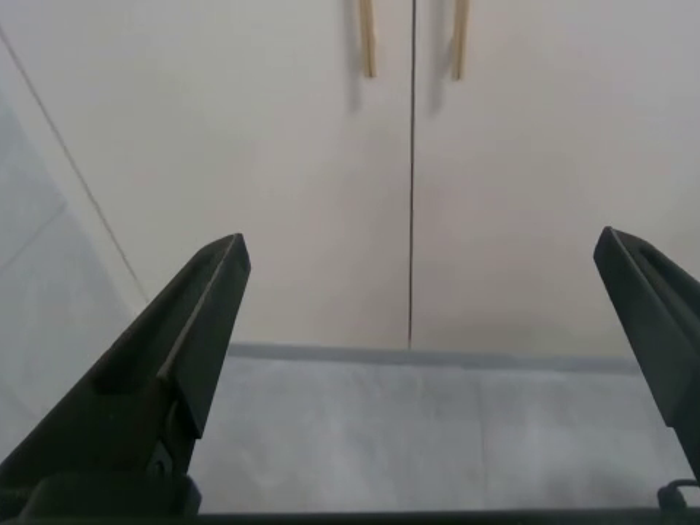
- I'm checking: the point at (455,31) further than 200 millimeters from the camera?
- yep
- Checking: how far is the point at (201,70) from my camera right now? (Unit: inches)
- 17.8 inches
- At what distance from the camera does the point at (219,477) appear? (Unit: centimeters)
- 71.8 centimeters
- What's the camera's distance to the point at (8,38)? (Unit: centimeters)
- 45.7 centimeters
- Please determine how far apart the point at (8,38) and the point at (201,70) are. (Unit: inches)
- 6.9 inches
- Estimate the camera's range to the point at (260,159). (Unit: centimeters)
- 51.0 centimeters
